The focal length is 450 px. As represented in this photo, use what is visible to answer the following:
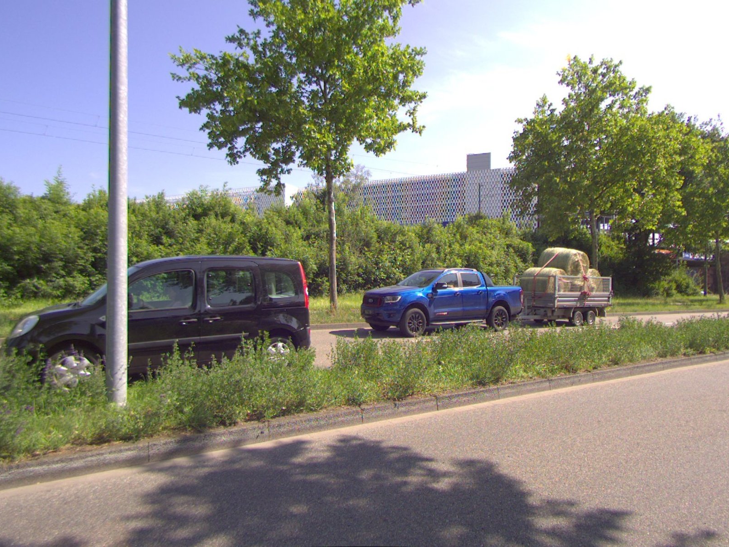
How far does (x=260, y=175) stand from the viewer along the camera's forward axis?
1728cm

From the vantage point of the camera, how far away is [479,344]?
6554 mm

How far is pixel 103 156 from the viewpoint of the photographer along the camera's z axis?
167 inches

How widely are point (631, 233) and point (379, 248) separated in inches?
1205

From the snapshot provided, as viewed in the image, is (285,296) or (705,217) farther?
(705,217)

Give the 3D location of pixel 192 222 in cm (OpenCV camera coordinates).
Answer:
(-1049, -299, 2745)

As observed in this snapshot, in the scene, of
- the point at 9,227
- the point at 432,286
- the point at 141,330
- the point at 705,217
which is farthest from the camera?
the point at 705,217

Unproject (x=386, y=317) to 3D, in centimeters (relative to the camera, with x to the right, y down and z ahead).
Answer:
(63, 122, 1301)

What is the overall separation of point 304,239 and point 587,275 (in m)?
18.6

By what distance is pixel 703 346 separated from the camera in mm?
8827

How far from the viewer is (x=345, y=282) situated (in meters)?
28.5

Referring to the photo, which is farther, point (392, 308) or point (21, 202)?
point (21, 202)

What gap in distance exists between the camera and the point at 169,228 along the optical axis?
25.0m

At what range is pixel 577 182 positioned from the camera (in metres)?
20.0

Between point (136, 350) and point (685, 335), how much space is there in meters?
9.74

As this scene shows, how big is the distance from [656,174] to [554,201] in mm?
4248

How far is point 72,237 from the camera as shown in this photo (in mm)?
21552

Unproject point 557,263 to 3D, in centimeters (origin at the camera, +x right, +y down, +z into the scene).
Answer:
(716, -36, 1661)

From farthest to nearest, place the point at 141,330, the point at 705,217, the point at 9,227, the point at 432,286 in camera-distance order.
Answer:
the point at 705,217
the point at 9,227
the point at 432,286
the point at 141,330

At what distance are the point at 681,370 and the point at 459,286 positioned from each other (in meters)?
6.07

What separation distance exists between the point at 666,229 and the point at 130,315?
35707mm

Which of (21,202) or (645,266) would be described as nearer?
(21,202)

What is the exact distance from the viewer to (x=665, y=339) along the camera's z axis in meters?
8.34
